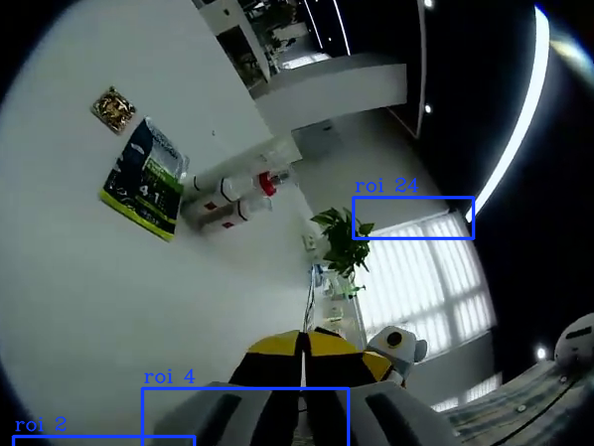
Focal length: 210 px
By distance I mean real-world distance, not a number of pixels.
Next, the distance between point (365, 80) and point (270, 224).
253.3 centimeters

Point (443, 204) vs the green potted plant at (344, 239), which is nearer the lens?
The green potted plant at (344, 239)

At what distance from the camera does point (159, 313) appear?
18.0 centimeters

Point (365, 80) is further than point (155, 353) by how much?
197.7 centimeters

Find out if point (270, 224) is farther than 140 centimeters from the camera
No

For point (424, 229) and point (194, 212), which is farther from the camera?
Point (424, 229)

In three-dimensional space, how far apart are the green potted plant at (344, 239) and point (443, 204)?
223.5 centimeters

